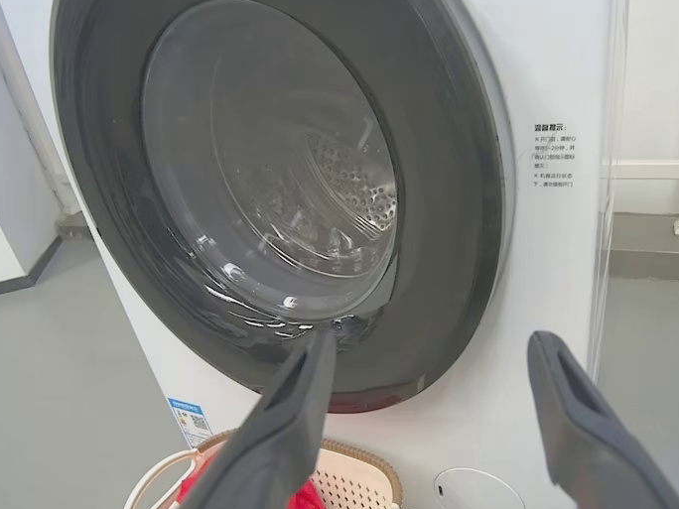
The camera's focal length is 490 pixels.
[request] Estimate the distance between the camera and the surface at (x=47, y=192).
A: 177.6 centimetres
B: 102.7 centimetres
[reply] A
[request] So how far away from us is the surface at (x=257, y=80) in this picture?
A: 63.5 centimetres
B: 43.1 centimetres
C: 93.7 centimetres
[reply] B
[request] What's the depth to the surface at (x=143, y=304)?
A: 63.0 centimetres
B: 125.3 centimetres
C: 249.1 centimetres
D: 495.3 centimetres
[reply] A
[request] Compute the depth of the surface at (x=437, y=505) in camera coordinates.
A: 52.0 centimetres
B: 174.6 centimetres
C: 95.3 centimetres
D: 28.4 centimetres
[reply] A
